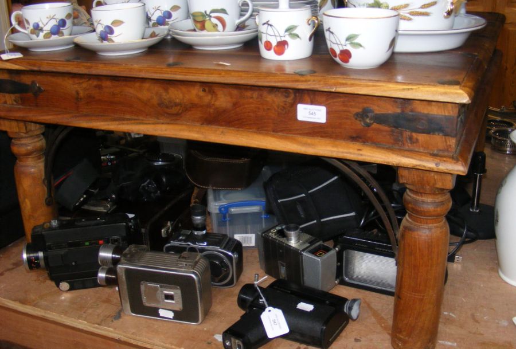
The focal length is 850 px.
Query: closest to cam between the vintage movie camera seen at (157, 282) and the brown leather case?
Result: vintage movie camera
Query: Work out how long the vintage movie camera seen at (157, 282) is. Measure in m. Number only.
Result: 0.19
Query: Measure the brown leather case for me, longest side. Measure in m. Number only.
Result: 0.14
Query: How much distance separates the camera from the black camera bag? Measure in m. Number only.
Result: 1.49
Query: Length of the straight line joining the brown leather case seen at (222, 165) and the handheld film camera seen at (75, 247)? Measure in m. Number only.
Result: 0.30
